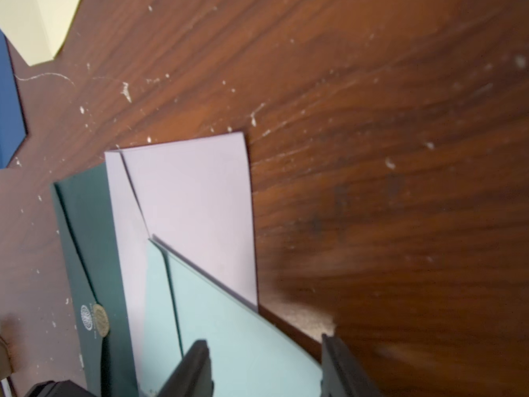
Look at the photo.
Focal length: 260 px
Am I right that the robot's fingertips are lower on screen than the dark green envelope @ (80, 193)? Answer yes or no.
Yes.
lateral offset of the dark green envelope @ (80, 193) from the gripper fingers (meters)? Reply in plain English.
The lateral move that lines the hand up with the dark green envelope @ (80, 193) is 0.128 m left.
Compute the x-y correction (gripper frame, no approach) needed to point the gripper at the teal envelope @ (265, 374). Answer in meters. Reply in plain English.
To center the teal envelope @ (265, 374) on the tool axis, the gripper moves 0.003 m right and 0.026 m down.
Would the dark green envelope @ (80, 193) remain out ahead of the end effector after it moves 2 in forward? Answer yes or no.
yes
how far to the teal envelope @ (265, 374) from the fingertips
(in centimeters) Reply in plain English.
The separation between the fingertips and the teal envelope @ (265, 374) measures 2.7 cm.
